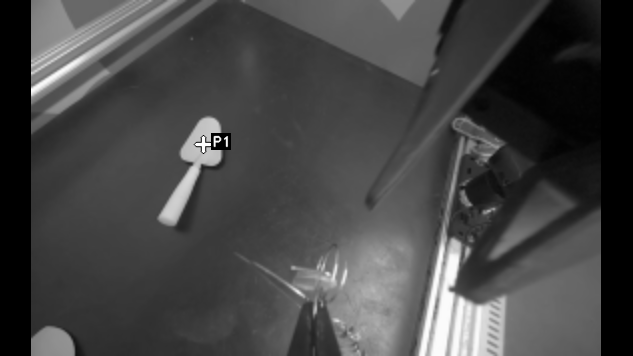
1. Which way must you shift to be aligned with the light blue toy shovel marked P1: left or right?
left
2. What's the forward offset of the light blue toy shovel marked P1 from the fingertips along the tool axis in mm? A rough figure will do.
approximately 313 millimetres
